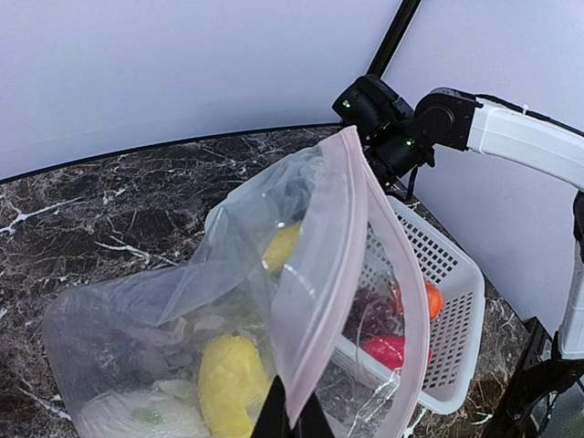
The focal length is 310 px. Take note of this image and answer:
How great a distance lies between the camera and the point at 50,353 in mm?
252

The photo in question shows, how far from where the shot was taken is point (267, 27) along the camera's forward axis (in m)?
0.498

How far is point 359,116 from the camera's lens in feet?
1.166

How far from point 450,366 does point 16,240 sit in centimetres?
57.8

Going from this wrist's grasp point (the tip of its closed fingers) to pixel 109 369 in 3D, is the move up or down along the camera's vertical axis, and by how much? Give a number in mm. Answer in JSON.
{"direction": "down", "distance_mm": 98}

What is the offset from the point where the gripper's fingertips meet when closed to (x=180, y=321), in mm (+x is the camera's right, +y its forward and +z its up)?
(-115, 222, -55)

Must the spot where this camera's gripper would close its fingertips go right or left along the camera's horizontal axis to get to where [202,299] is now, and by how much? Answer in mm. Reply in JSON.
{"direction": "left", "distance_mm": 94}

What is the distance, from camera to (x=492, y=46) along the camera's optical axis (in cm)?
50.5

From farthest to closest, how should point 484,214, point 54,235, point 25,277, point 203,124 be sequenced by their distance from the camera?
point 484,214, point 203,124, point 54,235, point 25,277

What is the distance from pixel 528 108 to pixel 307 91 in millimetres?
504

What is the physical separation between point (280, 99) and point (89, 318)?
1.862 feet

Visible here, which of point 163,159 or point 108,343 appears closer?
point 108,343

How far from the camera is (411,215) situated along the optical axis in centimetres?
44.5

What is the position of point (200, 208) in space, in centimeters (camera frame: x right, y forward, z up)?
(-12.7, 46.2, 1.8)

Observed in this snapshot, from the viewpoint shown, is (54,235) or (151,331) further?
(54,235)

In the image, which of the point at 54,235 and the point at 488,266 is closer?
the point at 54,235

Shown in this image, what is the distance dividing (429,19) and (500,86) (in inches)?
9.45

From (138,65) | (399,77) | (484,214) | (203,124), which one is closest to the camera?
(138,65)

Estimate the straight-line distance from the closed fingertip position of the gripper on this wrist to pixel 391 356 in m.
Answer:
0.286

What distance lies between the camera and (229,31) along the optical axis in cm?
46.4

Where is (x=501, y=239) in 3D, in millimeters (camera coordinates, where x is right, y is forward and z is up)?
(505, 608, -45)

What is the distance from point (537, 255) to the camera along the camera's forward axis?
21.25 inches

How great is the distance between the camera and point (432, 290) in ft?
1.306

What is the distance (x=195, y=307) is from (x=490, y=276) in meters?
0.681

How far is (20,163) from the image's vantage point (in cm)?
38.5

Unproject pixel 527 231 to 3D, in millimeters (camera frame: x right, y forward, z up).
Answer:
(542, 551, -25)

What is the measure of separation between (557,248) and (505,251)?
12.9 cm
